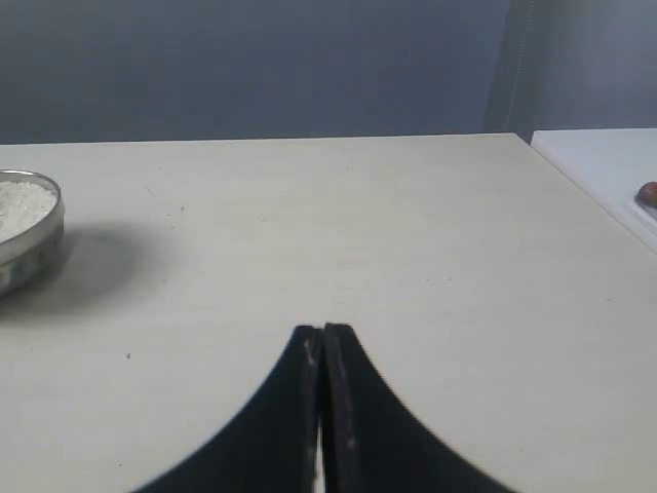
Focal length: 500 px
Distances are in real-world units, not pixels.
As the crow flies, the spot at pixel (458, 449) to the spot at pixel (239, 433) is 26.6 cm.
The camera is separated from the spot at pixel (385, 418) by 7.8 cm.
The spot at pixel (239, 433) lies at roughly 7.2 cm from the camera.
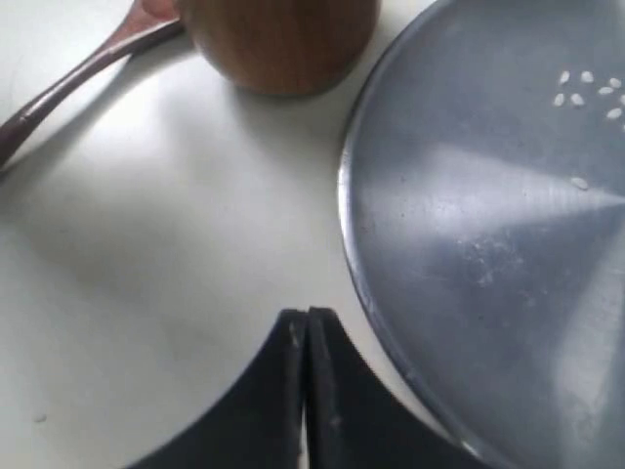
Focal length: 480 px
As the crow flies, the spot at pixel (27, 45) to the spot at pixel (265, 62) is 13.2 cm.
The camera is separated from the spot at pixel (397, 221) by 16.7 cm.
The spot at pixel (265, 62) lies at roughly 15.8 cm from the camera.
